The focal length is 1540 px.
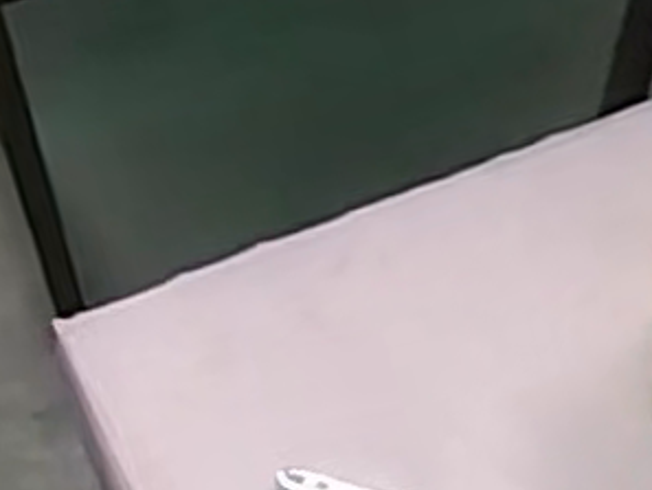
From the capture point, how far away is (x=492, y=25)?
1.797 m

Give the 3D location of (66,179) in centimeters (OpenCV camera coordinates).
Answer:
(-31.8, -8.1, 189.4)

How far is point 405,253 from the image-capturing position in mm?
706

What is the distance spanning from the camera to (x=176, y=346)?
26.87 inches

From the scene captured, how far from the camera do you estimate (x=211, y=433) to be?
2.166ft

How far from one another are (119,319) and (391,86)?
46.54 inches

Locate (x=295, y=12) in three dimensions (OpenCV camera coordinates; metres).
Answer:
(-0.037, -0.273, 1.828)

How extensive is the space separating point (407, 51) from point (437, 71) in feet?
0.142

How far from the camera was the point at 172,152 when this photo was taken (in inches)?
74.32

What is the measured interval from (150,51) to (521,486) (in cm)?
129.5

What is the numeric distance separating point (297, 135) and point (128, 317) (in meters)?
1.202

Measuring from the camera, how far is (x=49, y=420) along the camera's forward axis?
159.5 centimetres

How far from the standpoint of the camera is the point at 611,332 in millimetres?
669

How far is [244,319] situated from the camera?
69.2 centimetres

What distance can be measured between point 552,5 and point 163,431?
1.211 m

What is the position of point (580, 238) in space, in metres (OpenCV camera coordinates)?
(0.114, -0.003, 0.695)

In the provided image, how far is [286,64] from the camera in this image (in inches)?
72.65

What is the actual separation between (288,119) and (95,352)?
3.951 ft
